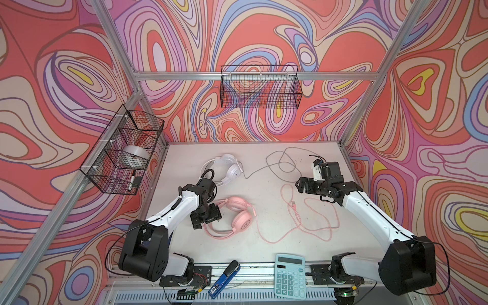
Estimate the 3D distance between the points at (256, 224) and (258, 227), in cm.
1.6
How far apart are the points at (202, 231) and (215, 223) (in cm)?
6.9
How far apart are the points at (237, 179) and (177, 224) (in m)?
0.543
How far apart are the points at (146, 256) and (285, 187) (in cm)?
75.0
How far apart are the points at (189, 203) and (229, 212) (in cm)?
38.5
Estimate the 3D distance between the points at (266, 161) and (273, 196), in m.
0.237
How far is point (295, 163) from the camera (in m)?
1.138
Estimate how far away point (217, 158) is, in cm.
108.2
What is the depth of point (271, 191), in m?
1.007
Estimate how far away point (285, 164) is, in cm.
113.1
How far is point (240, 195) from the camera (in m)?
0.990
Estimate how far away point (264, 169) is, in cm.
110.7
